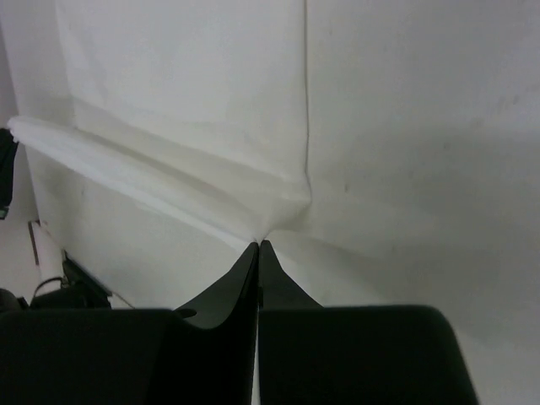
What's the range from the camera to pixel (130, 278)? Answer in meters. 0.363 meters from the camera.
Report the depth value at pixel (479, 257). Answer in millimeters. Around 119 millimeters.
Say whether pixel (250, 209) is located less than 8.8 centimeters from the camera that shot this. no
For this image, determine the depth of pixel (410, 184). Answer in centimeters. Estimated at 13.1 centimeters.
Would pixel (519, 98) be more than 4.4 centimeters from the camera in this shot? yes
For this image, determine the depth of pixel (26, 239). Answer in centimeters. Looks like 66.9 centimeters.
